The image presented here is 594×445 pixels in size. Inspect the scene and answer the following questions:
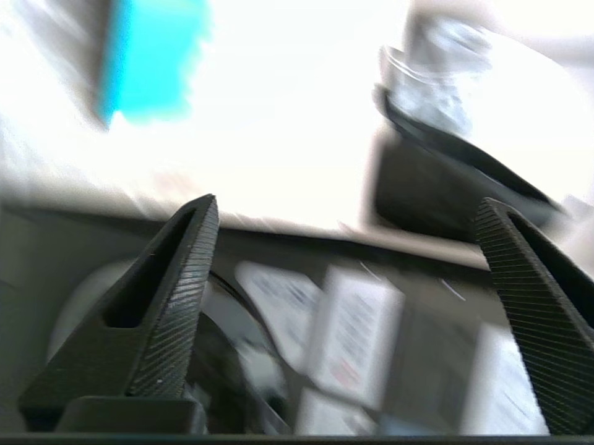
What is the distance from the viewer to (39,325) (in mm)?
915

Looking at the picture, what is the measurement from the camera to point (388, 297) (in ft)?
1.98

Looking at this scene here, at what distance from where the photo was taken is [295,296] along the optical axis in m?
0.66

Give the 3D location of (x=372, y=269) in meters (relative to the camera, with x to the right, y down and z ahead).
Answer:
(0.118, 0.072, 0.618)

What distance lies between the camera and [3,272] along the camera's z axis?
3.204 ft

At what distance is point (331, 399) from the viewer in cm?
60.9

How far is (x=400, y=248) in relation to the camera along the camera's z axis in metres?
0.61

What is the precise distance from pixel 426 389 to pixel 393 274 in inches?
6.76

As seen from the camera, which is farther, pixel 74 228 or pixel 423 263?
pixel 74 228

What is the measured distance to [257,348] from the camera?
674 mm

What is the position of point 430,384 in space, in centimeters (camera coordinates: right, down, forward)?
(19.4, 23.5, 56.7)

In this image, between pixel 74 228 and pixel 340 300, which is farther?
pixel 74 228

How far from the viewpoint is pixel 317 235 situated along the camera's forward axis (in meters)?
0.66

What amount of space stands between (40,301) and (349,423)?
748 millimetres

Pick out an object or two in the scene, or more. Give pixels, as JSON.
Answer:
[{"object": "card", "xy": [150, 58]}]

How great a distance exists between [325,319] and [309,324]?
0.03 metres

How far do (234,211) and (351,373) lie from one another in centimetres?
33.6

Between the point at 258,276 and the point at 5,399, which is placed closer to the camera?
the point at 258,276
